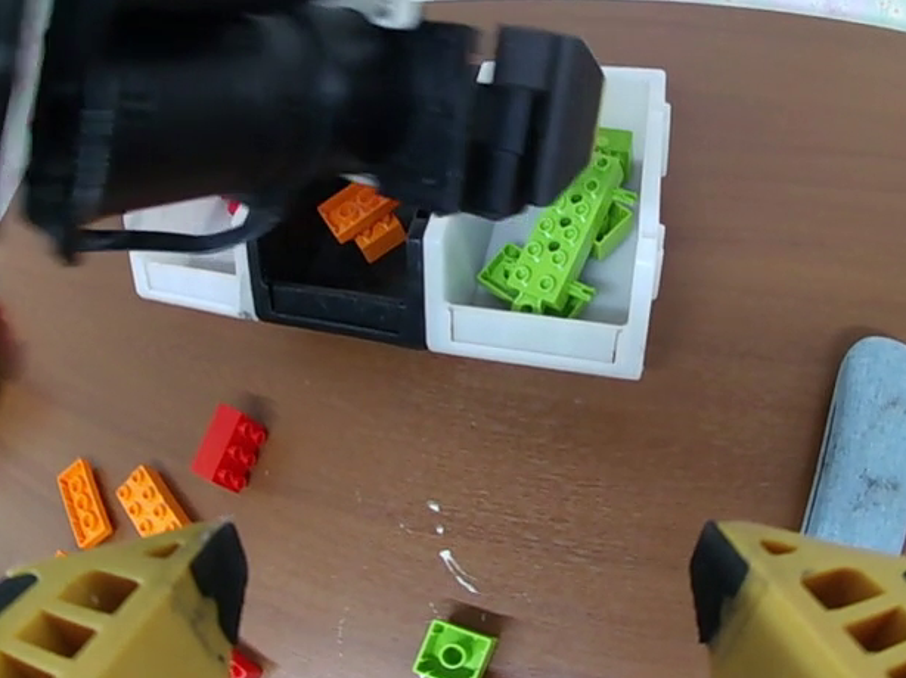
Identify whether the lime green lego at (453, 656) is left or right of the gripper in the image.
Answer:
left
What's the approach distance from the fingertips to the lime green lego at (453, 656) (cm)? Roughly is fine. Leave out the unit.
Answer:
8
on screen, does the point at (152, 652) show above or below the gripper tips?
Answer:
below
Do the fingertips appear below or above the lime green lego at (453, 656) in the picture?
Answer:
above
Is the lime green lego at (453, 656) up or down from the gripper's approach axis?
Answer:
down
